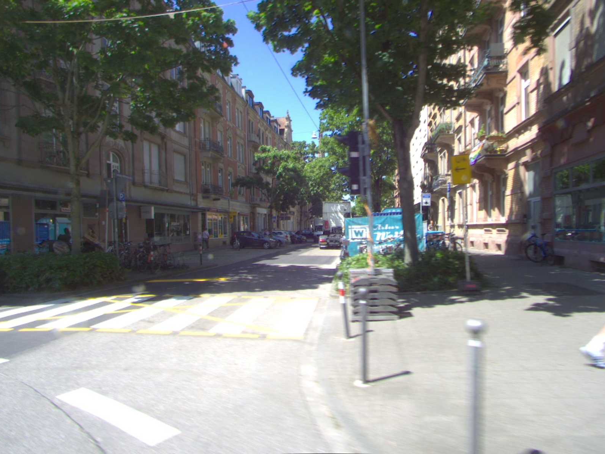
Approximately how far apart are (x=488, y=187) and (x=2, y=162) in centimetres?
2088

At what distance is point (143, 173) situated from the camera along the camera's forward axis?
80.4ft

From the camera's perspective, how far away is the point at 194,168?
101 ft

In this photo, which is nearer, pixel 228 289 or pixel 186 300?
pixel 186 300

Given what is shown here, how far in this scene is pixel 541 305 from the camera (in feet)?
20.7

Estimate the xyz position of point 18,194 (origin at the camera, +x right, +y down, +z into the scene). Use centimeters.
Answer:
(-1139, -126, 1570)

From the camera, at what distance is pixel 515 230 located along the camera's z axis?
47.3 feet

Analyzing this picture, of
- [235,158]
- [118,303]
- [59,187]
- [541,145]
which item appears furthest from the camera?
[235,158]

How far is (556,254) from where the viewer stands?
35.9ft

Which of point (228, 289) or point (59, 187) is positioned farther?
point (59, 187)

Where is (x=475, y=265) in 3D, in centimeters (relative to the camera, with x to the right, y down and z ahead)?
(619, 132, 1288)

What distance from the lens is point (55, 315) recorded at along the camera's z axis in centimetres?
774

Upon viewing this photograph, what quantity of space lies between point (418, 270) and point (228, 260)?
505 inches

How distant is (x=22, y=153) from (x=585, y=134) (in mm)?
19855

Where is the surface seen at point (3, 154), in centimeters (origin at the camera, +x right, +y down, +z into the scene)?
(-1165, -271, 1530)

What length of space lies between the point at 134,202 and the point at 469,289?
18.7 metres

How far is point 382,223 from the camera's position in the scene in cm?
1655

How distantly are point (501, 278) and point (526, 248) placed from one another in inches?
146

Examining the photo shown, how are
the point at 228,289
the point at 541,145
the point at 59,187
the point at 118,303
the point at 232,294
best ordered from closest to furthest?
the point at 118,303, the point at 232,294, the point at 228,289, the point at 541,145, the point at 59,187

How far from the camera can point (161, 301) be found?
8.98 m

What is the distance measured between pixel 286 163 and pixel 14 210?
64.5ft

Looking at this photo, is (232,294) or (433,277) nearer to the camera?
(433,277)

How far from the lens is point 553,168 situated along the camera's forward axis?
11.3m
